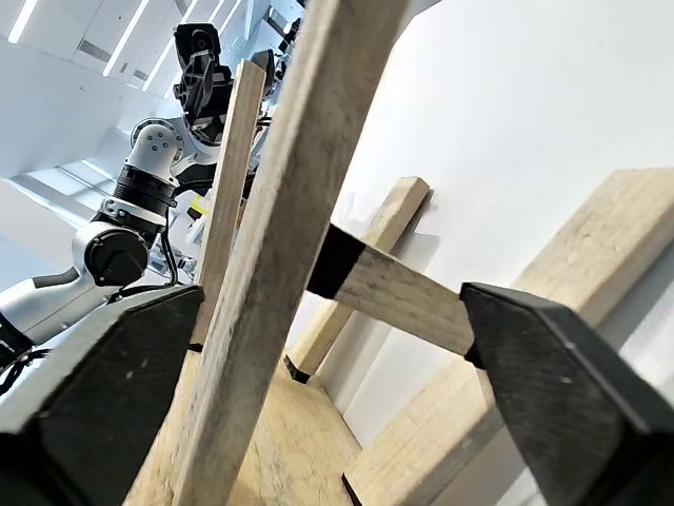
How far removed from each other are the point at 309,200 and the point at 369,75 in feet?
0.098

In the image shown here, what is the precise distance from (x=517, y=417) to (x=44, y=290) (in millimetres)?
476

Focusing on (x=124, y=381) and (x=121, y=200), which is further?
(x=121, y=200)

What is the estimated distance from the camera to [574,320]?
0.215 feet

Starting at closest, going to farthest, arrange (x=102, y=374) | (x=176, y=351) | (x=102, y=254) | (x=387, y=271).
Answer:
(x=102, y=374) → (x=176, y=351) → (x=387, y=271) → (x=102, y=254)

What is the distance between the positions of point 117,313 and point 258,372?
3.6 cm

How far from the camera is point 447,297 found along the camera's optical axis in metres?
0.111

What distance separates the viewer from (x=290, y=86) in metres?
0.075

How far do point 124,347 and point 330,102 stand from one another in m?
0.067

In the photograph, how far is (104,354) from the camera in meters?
0.060

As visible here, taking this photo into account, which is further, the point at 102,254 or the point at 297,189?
the point at 102,254

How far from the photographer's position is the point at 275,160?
7.4 cm

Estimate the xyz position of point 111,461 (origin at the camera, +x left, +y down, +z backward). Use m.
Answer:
(0.043, 0.036, -0.061)

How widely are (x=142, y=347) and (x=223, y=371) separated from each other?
0.021 meters

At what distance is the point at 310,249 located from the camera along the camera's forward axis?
3.11 inches

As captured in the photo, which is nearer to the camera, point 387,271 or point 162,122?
point 387,271

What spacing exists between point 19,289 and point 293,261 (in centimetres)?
45.4

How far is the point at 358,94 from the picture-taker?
0.232 ft

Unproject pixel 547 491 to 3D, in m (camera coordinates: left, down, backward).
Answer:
(-0.042, 0.043, -0.062)

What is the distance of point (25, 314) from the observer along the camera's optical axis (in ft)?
1.160

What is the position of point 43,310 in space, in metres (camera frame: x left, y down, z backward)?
(0.331, 0.043, -0.362)

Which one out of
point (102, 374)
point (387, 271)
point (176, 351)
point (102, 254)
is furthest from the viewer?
point (102, 254)

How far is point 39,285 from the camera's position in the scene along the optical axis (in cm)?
37.3
